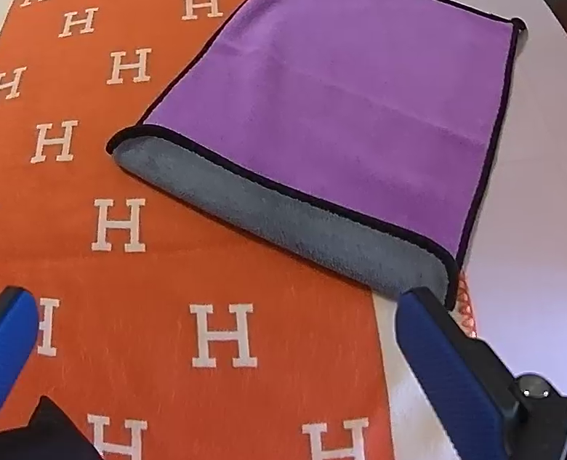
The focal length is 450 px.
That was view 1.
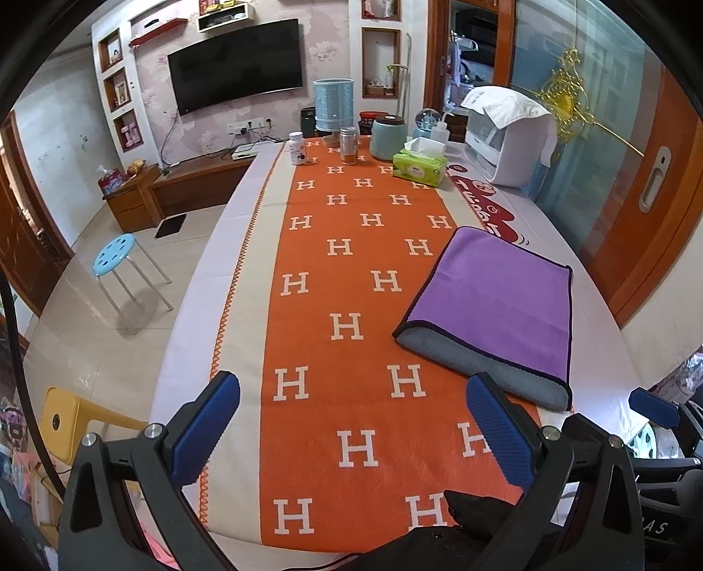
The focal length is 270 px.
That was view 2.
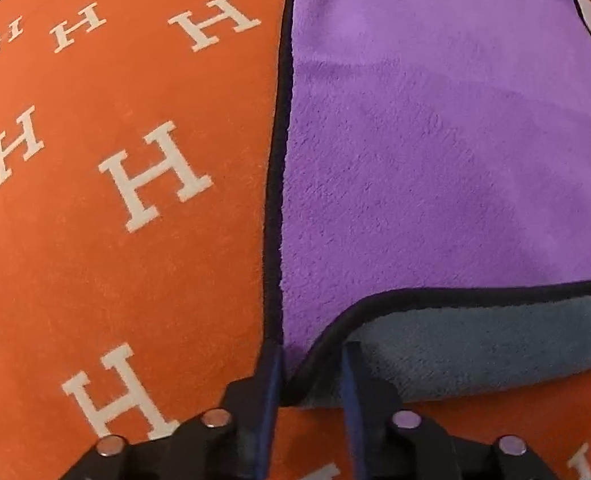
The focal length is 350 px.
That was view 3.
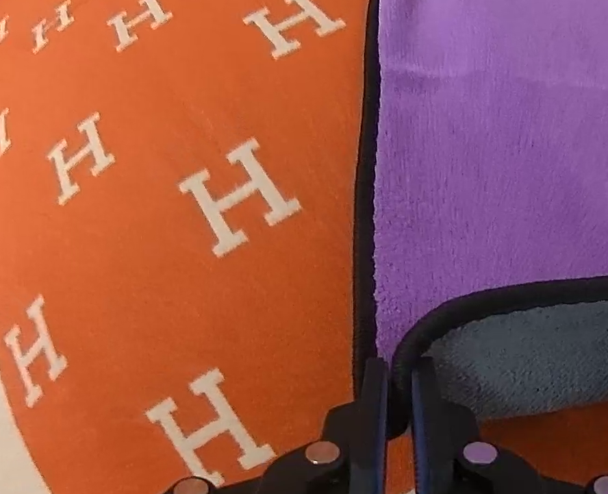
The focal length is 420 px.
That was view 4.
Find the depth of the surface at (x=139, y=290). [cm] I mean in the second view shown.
143.3
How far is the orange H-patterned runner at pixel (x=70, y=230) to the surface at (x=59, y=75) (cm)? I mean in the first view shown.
18.4
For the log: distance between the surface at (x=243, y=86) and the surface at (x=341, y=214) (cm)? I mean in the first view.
14.9
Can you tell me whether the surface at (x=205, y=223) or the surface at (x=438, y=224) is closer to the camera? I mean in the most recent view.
surface at (x=438, y=224)
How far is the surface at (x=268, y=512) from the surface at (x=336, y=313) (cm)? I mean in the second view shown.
29.2
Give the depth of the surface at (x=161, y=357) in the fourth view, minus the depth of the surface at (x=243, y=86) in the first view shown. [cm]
-19.5
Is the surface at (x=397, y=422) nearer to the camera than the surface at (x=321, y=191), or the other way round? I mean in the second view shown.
surface at (x=397, y=422)
